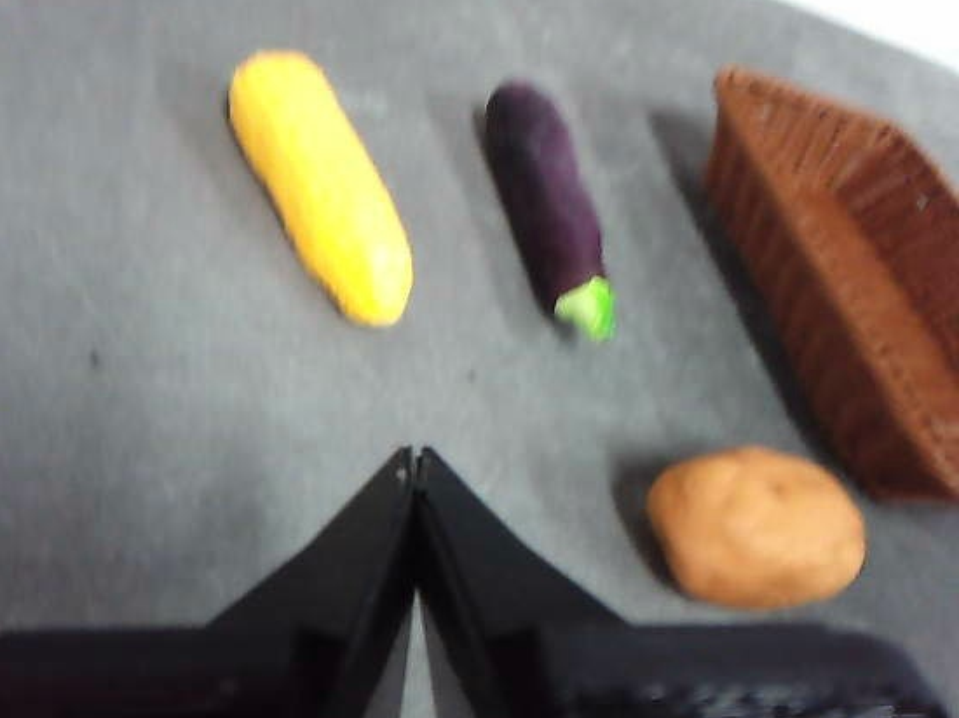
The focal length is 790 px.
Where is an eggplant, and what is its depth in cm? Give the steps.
Location: (543, 197)
Edge pixels: (510, 226), (589, 199)
Span in pixels = √((589 − 510)² + (226 − 199)²) = 83 px
Actual span ≈ 4.2 cm
Depth = focal length × actual span / span in pixels = 790 × 4.2 / 83 = 40.0 cm
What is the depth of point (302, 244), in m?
0.318
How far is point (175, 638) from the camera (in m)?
0.056
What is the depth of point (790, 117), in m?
0.509
